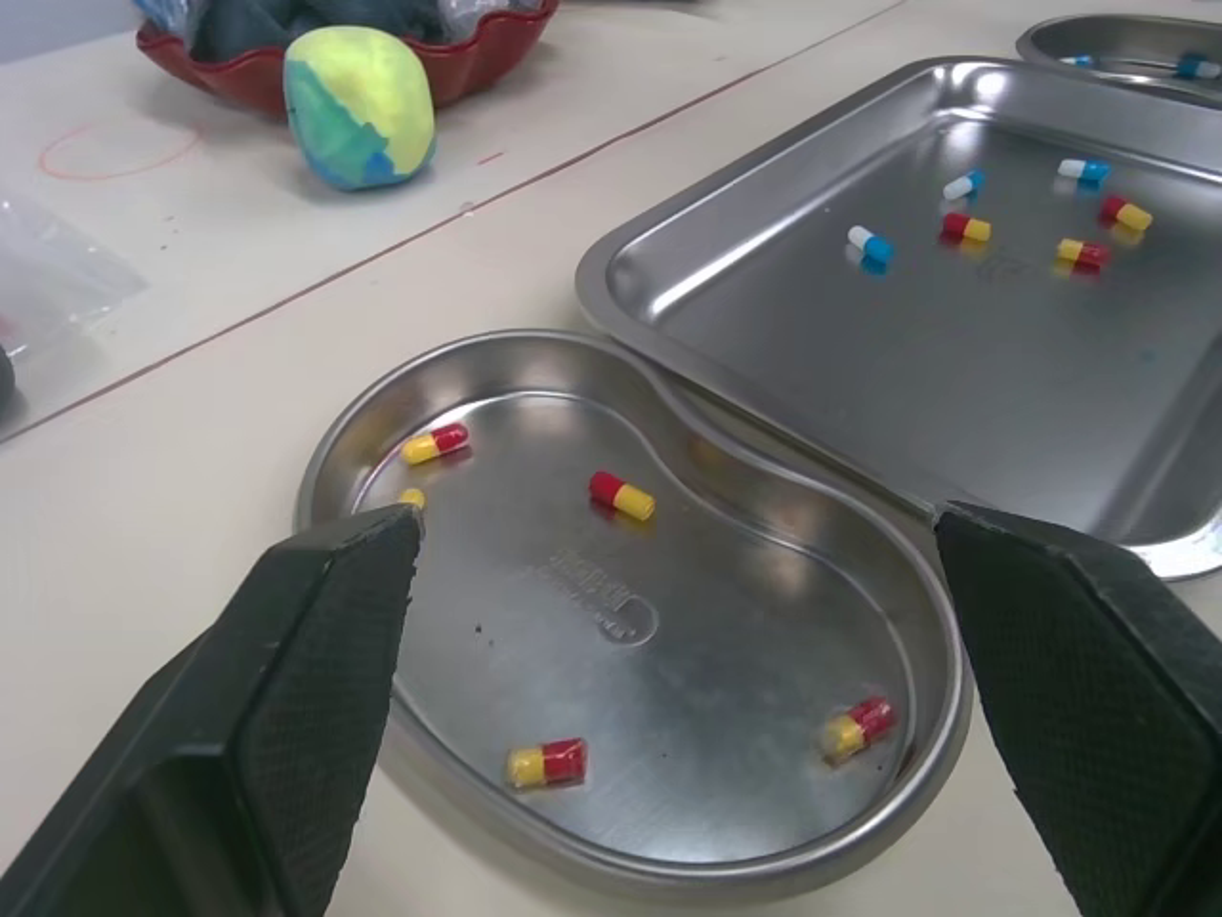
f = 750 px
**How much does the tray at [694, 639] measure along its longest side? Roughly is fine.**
17 cm

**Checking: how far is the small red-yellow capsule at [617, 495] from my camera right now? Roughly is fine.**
21 cm

